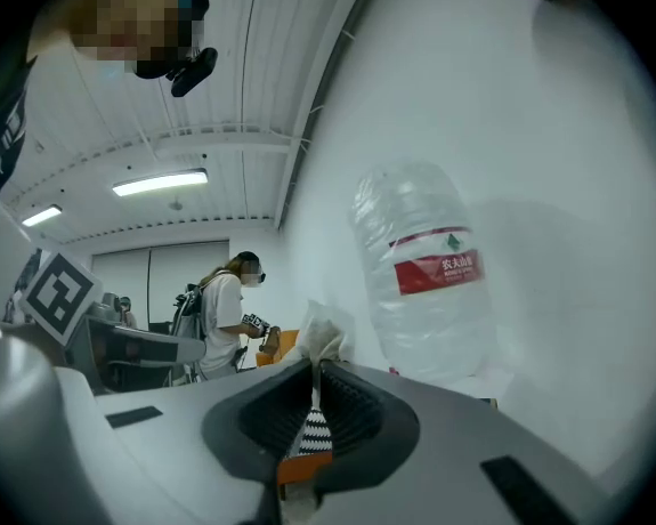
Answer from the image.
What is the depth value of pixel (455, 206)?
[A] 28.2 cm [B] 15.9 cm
[A]
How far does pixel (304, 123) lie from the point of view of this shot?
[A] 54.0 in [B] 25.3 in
[A]
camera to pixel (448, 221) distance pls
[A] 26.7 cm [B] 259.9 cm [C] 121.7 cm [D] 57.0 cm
[A]
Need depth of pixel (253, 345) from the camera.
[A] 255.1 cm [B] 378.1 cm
[A]
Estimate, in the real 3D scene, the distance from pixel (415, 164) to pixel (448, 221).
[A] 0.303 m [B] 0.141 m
[B]
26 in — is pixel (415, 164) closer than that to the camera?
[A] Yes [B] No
[A]
